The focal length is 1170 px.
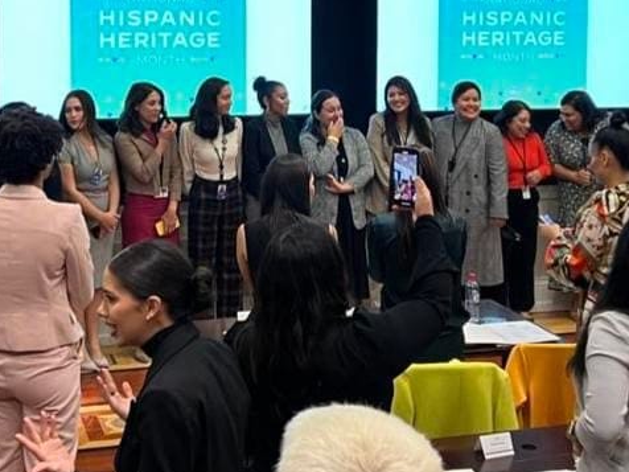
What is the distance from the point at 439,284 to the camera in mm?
2595

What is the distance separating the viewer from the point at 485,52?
297 inches

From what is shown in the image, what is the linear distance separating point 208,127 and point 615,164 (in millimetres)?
3272

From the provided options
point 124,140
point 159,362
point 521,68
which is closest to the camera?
point 159,362

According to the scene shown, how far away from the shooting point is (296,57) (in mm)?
7182

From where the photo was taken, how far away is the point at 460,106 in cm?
688

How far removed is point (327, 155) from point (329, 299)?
14.1ft

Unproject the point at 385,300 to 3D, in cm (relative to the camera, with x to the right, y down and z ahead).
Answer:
(20, 18, 332)

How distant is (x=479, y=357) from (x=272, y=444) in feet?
6.41

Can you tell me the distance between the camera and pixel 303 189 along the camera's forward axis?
3.43m

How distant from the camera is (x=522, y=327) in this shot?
4.56 metres

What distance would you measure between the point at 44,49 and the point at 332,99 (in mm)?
1694

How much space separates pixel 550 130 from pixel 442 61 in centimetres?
82

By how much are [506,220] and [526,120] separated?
0.63 meters

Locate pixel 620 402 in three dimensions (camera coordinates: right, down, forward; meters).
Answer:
(0.59, 0.32, 2.30)

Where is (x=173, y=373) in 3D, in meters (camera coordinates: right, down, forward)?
(-0.25, 0.24, 2.06)

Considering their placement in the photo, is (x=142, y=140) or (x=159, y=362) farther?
(x=142, y=140)

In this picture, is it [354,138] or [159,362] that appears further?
[354,138]

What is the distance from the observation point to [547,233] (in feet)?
12.2

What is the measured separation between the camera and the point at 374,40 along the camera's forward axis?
7.31 meters

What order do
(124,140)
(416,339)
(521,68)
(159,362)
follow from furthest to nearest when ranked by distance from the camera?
(521,68) > (124,140) > (416,339) > (159,362)

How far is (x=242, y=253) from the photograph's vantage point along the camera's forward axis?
9.63ft

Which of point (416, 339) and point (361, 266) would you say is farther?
point (361, 266)
